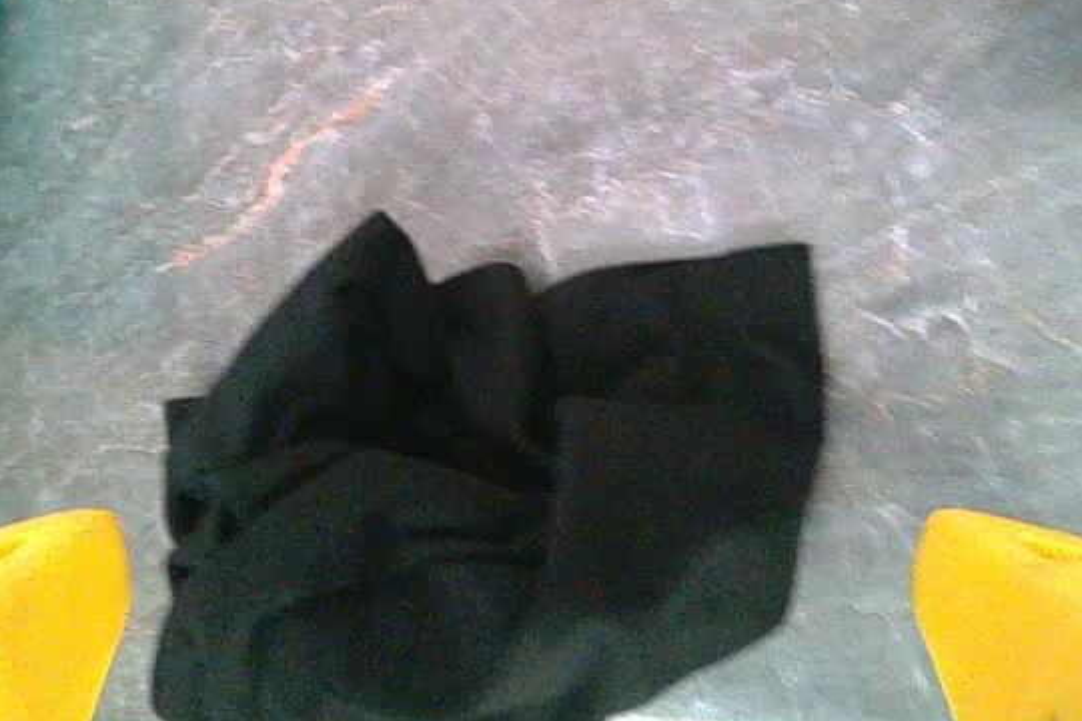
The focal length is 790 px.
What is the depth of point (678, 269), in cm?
30.0
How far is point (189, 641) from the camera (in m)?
0.244
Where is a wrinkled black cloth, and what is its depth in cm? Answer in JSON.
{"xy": [475, 509], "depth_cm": 23.5}
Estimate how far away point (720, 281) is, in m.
0.292
